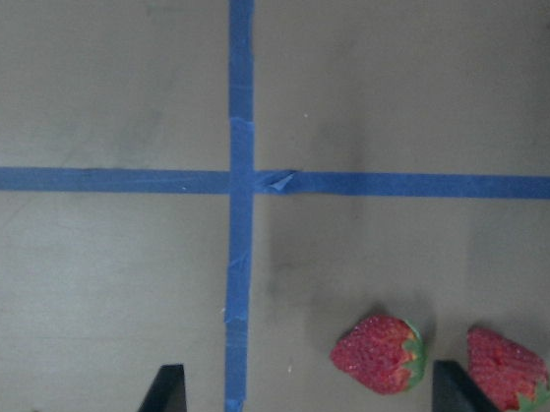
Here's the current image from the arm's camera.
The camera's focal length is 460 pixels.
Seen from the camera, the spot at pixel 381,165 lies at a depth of 19.4 centimetres.
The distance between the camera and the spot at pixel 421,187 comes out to 19.6 centimetres.
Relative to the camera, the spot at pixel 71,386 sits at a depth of 20.7 centimetres.
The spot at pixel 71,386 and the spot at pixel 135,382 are 2.9 centimetres apart.
